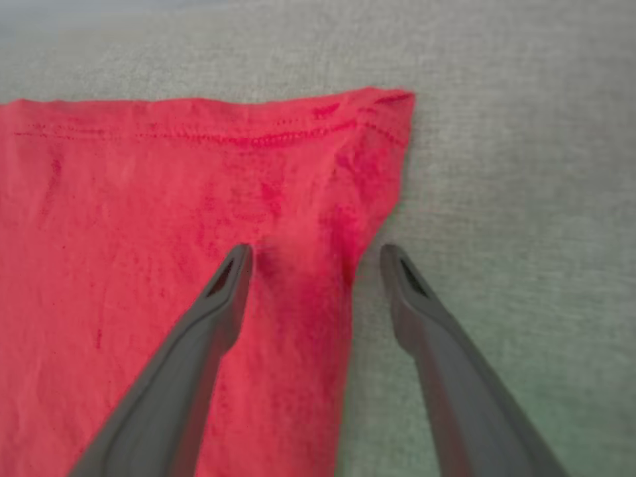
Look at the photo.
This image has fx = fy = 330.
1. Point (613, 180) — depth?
Looks like 11.8 cm.
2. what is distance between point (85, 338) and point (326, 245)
Best guess: 13.4 cm.
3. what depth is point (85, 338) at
Its depth is about 15.9 cm.
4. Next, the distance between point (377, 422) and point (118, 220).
About 15.6 cm.
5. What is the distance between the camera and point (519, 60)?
It's roughly 13.4 cm from the lens.
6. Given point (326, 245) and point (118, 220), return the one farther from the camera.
point (118, 220)
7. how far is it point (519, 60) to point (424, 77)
Roughly 3.8 cm.
